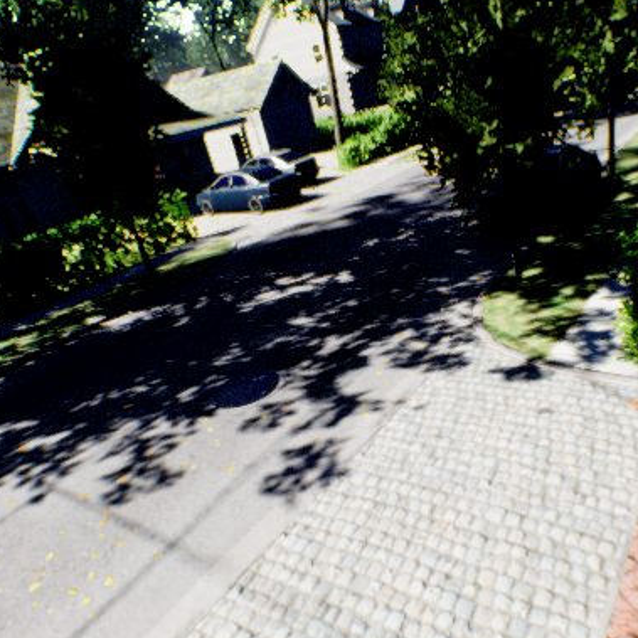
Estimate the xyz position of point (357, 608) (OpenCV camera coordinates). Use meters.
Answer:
(0.35, 2.53, 4.51)

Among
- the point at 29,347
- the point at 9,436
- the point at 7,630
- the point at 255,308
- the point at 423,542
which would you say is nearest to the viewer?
the point at 423,542

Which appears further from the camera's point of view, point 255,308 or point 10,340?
point 10,340

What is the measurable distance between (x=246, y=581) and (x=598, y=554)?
3.31 metres

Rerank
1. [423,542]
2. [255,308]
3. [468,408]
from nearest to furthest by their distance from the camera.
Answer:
1. [423,542]
2. [468,408]
3. [255,308]

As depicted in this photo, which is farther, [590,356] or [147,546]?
[590,356]

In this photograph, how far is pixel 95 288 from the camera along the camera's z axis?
16927mm

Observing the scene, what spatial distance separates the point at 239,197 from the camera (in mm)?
22224

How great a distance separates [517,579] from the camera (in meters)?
4.34

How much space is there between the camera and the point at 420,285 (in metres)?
11.3

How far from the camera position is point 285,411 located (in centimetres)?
798

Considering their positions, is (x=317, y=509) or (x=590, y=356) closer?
(x=317, y=509)

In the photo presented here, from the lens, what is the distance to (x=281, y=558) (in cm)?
535

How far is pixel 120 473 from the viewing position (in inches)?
300

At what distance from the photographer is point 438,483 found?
5641 millimetres

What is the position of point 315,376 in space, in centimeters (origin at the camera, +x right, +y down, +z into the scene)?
(0, 95, 874)

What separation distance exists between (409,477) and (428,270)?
273 inches

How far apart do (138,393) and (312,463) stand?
4399 millimetres

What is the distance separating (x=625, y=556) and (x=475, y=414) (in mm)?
2596

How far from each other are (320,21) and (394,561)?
2725 centimetres

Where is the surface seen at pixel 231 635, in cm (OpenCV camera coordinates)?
(-74, 278, 468)

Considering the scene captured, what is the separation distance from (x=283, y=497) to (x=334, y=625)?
1.93m

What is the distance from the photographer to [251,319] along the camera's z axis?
1182cm
